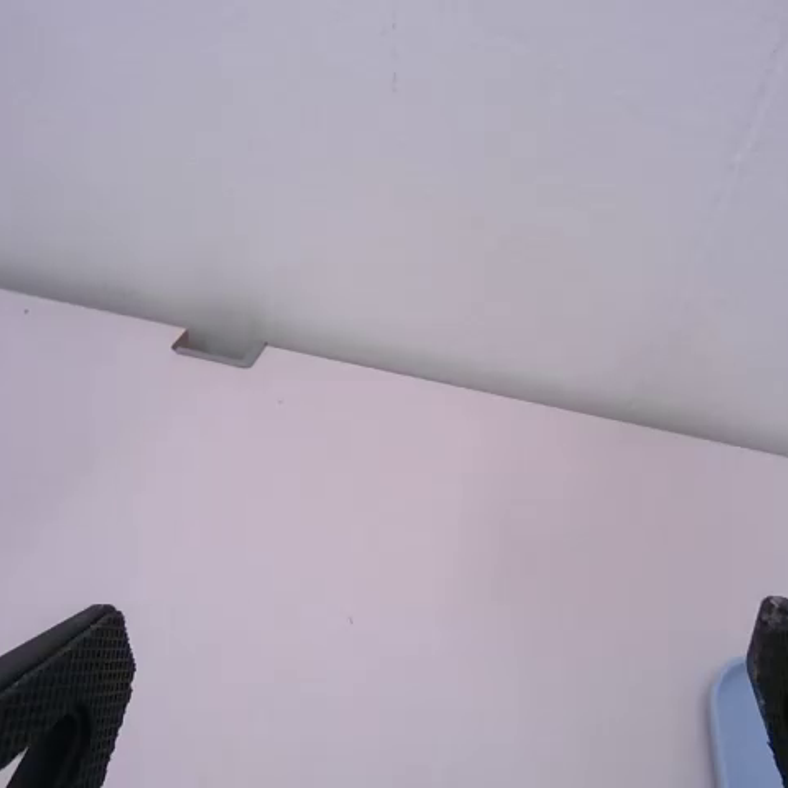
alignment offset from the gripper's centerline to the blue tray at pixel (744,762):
Right 14.5 cm, down 21.1 cm.
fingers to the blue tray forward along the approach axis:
12.6 cm.
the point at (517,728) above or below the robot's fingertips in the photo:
Below.
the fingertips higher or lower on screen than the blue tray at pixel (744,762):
Higher.
